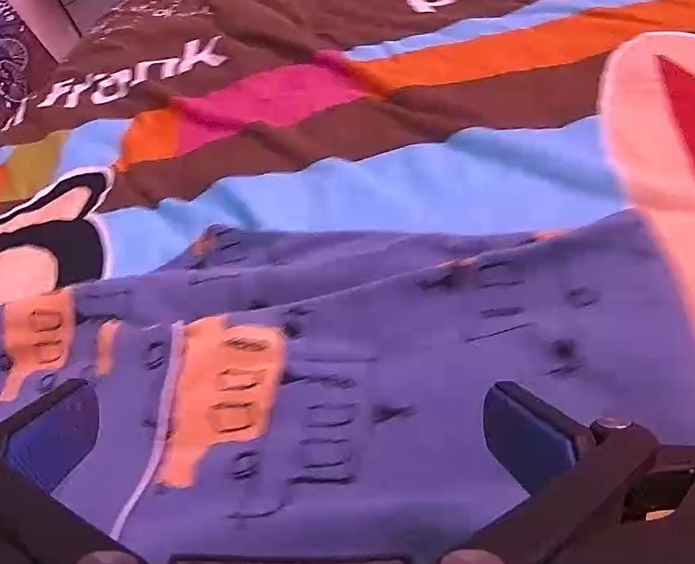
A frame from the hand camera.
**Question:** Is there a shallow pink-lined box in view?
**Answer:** No.

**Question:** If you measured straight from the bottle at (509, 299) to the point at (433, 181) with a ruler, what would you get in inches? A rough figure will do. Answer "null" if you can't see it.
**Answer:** null

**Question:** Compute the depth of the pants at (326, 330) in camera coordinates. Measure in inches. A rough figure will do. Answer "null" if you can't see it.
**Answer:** 9 inches.

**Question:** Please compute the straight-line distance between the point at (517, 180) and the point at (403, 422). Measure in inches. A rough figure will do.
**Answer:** 5 inches.

